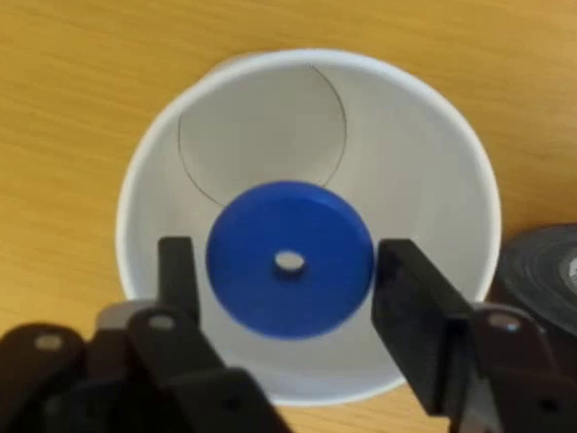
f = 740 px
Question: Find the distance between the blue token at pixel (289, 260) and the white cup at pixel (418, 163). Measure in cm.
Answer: Around 6.0 centimeters, point to point.

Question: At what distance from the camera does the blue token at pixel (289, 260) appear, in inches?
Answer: About 6.8 inches from the camera.

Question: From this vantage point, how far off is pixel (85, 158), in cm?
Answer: Depth: 27.2 centimeters.

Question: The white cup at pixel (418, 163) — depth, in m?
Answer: The white cup at pixel (418, 163) sits about 0.215 meters away.

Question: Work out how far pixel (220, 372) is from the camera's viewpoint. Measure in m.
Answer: Its depth is about 0.104 meters.

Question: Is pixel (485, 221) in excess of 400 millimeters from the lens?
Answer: No

